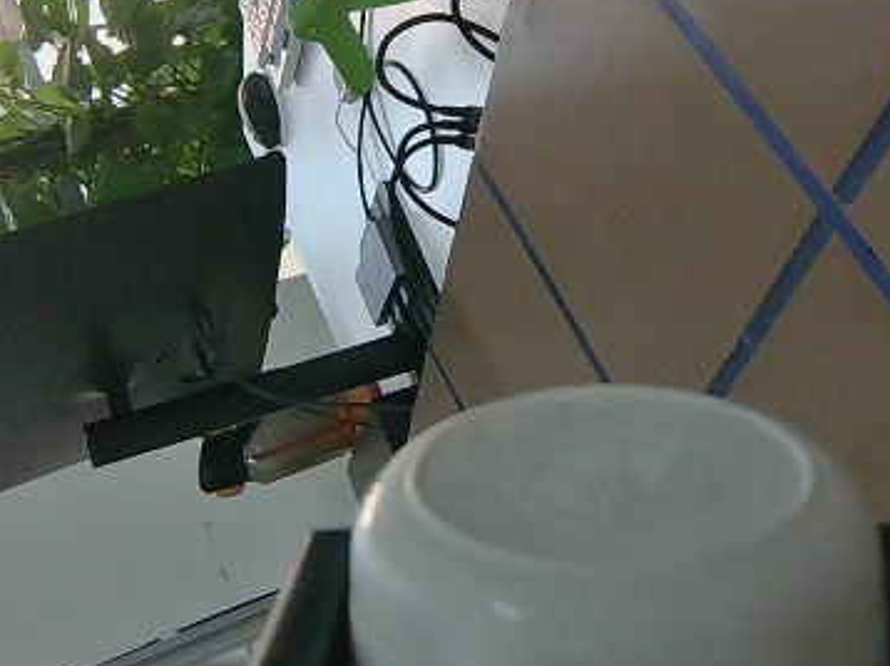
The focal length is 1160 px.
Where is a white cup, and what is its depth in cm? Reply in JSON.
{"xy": [600, 567], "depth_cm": 10.9}
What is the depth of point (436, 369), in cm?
92.8
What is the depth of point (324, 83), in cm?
126.2
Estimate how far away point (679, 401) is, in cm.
14.3
